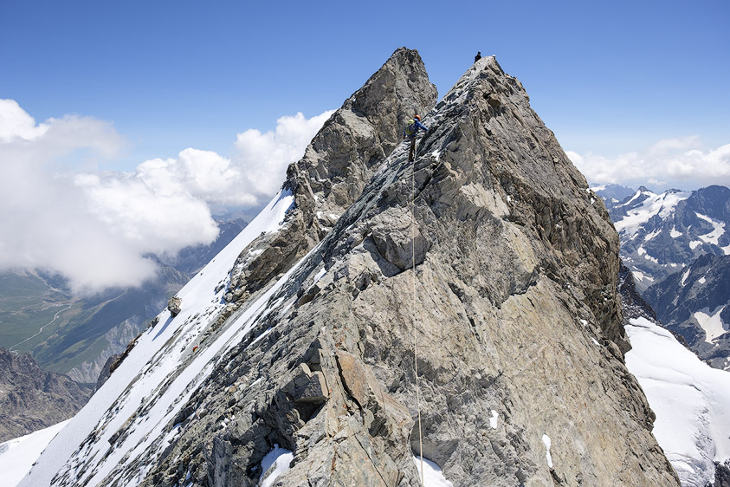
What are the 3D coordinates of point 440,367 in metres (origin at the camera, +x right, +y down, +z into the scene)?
(2.81, 4.64, 15.16)

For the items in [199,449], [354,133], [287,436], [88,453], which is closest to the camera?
[287,436]

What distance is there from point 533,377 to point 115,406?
1320 inches

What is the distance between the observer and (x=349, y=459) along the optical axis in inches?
413

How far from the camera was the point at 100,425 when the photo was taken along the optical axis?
33.3m

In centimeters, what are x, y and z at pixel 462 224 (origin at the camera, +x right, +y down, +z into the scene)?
(449, -85, 1864)

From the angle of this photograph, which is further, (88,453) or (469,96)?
(88,453)

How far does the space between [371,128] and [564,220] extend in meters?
29.6

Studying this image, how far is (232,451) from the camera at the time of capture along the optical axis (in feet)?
37.8

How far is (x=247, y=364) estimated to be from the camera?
16.5 meters

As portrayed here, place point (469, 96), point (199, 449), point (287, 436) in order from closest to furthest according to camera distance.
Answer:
point (287, 436), point (199, 449), point (469, 96)

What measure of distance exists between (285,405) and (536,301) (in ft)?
46.9

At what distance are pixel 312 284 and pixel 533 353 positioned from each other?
1062 cm

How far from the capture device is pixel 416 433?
1439 centimetres

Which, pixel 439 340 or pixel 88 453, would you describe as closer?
pixel 439 340

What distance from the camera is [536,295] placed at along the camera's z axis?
2062 cm

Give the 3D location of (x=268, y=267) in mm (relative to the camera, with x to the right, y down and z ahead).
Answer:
(-10194, 2503, 42688)

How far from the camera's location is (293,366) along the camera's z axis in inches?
484

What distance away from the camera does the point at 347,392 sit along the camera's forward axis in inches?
474

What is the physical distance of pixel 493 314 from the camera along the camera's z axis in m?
18.3

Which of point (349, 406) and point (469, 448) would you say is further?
point (469, 448)

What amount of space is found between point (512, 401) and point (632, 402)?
12227mm

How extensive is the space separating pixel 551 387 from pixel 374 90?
4050 centimetres
